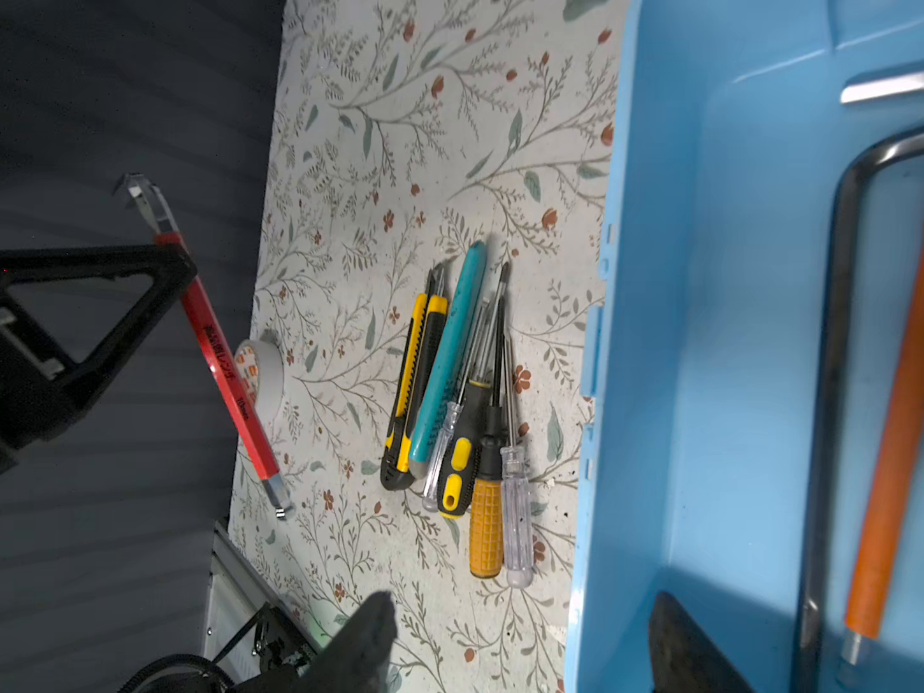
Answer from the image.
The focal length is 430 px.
To push the teal cutter @ (448, 357) closer to the dark hex key @ (826, 397), which way in the camera image should the gripper shove it, right or left? right
Would the yellow-black knife @ (406, 384) need a longer hook than the dark hex key @ (826, 397) to pull it in to the camera? yes
If a robot cleared objects in order of distance from the camera, nearest first, would the dark hex key @ (826, 397) be cleared before the yellow-black knife @ (406, 384)? yes
If the picture were reflected across its vertical centre line, is the dark hex key @ (826, 397) then to the right or left of the yellow-black knife @ (406, 384)? left
With the gripper at the image centre, which of its sides is less likely to bump the red-sleeved hex key @ (223, 370), left or right? right
If the red-sleeved hex key @ (223, 370) started tipping sideways toward the yellow-black knife @ (406, 384), which side of the red-sleeved hex key @ (223, 370), right or left as the camera sees it, would need a brace? right
